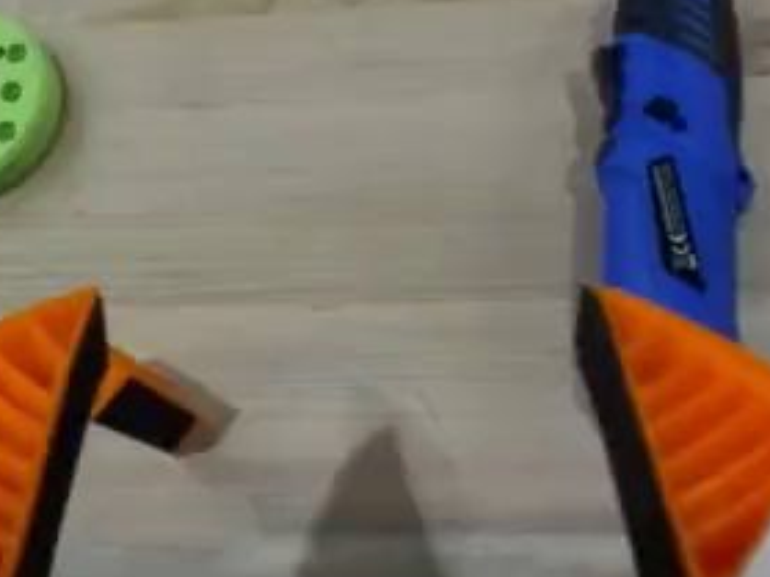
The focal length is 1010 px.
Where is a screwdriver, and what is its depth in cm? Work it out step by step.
Pixel: (674, 128)
Edges: (603, 131), (738, 131)
Apparent size = 738 - 603 = 135 px
Real size ≈ 4.8 cm
Depth = focal length * real size / apparent size = 1010 * 4.8 / 135 = 35.9 cm
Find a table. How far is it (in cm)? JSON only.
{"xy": [340, 98], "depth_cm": 43.8}
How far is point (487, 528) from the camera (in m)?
0.37
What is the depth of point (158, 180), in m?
0.44
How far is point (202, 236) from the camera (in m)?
0.43
